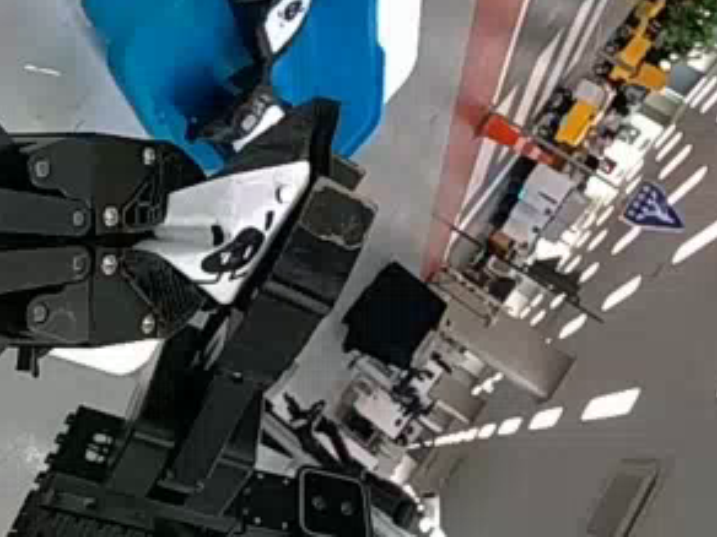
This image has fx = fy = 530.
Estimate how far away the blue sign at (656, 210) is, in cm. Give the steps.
Actual size ~ 47.4 cm
Edges: (632, 198), (684, 224)
Size in pixels = sqrt((684 - 632)**2 + (224 - 198)**2) = 58 px
Depth = focal length * actual size / size in pixels = 530 * 47.4 / 58 = 433.1 cm
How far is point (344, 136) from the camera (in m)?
0.597
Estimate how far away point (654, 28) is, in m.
9.090
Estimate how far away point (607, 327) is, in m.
6.493
